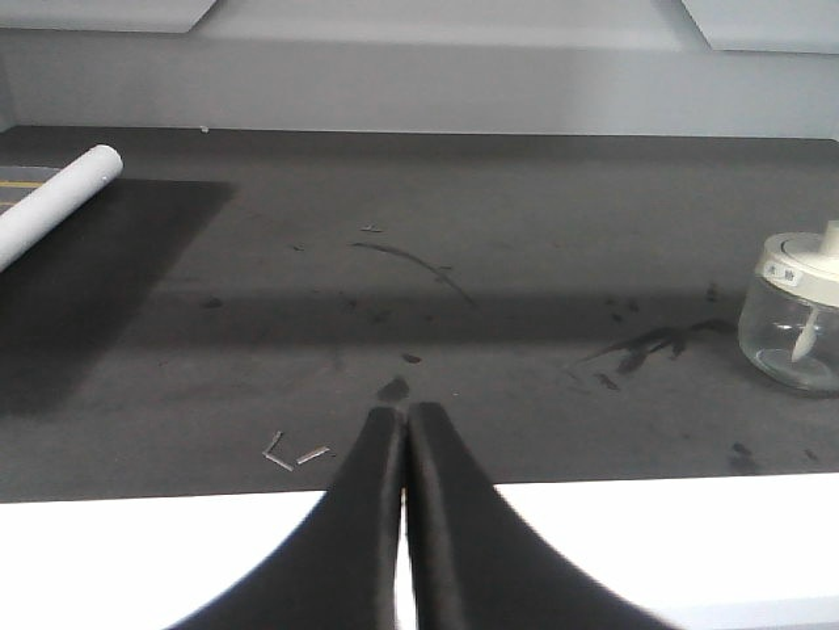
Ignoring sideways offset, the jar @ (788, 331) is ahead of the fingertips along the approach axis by 26.1 cm.
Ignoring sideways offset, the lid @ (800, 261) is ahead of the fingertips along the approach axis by 26.7 cm.
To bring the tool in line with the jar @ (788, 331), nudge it right.
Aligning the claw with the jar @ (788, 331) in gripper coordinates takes 24.2 cm to the right and 10.3 cm down.
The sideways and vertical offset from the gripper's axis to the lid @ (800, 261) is 24.3 cm to the right and 5.9 cm down.
